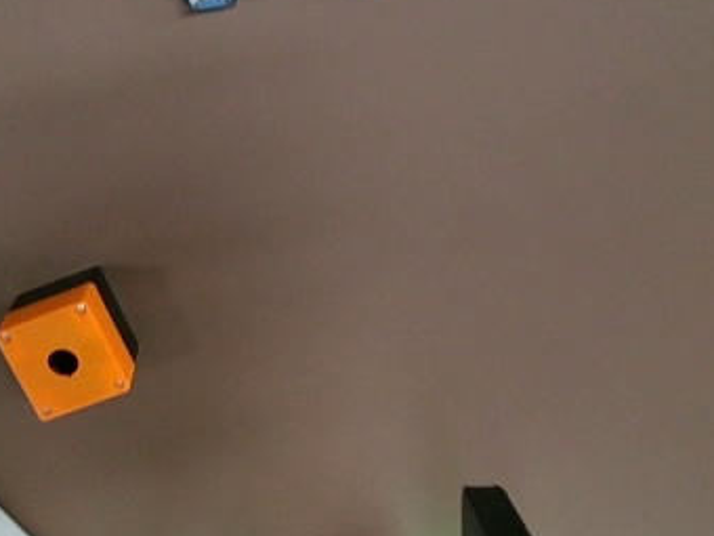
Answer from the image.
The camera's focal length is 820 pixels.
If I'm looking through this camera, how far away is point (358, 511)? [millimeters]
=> 735 millimeters.
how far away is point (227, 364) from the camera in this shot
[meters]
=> 0.658 meters.
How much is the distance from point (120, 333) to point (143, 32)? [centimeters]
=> 22.2 centimeters.
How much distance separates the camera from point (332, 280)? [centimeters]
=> 64.1 centimeters.
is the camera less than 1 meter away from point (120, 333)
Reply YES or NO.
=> YES.
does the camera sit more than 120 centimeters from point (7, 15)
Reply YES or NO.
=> NO.
